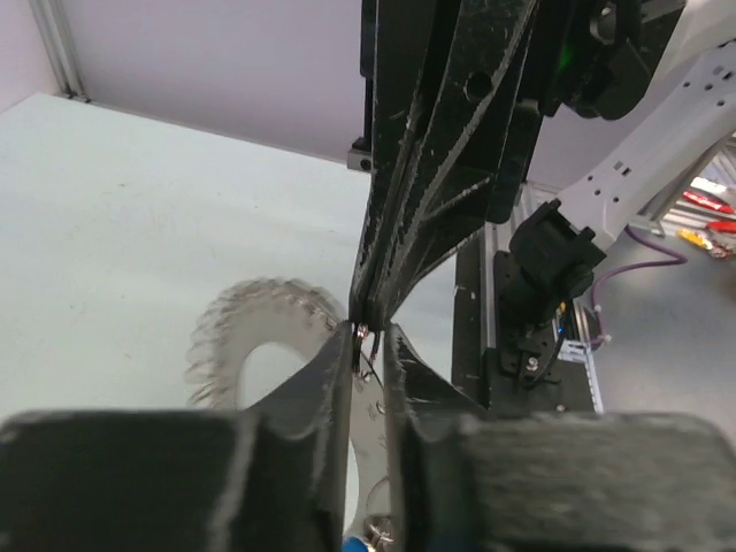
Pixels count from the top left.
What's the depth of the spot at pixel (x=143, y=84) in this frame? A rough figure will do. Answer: 75 centimetres.
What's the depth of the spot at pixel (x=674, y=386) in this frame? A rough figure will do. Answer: 52 centimetres.
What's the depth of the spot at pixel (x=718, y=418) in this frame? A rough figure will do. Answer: 50 centimetres.
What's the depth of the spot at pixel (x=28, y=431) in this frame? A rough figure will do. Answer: 3 centimetres.
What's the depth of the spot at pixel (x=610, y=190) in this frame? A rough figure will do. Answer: 43 centimetres.
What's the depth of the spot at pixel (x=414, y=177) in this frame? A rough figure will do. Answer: 14 centimetres.
